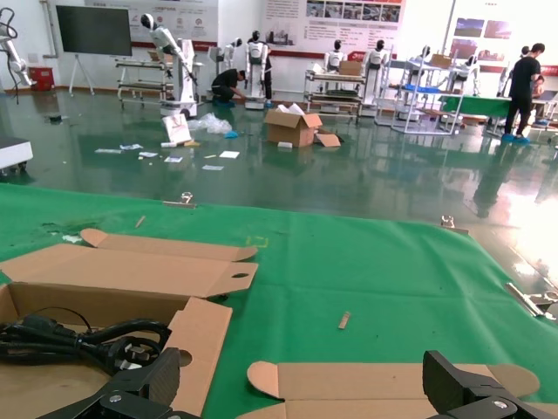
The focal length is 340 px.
Distance of the spot at pixel x=305, y=321 from the lens?
A) 6.6 feet
B) 3.1 feet
C) 1.5 feet
=> C) 1.5 feet
The spot at pixel x=369, y=27 is how far from the camera?
A) 9.3 feet
B) 19.2 feet
=> B) 19.2 feet
Find the distance between the spot at pixel x=167, y=183 and the spot at pixel x=201, y=344.
A) 4.8 feet
B) 9.1 feet
=> B) 9.1 feet
please estimate depth for the spot at pixel x=201, y=344
A) 0.6 feet
B) 1.1 feet
=> B) 1.1 feet
Let me know the depth of the spot at pixel x=272, y=294.
A) 1.0 feet
B) 1.6 feet
=> B) 1.6 feet
Estimate depth: the spot at pixel x=167, y=183.
A) 9.6 feet
B) 2.6 feet
C) 5.0 feet
D) 1.3 feet
=> A) 9.6 feet
Camera-to-spot at pixel x=241, y=130 range?
A) 9.8 feet
B) 5.9 feet
C) 16.1 feet
=> C) 16.1 feet
How far from the camera would you say the spot at pixel x=91, y=106 is?
A) 4.5 feet
B) 7.1 feet
C) 17.9 feet
D) 11.3 feet
=> C) 17.9 feet
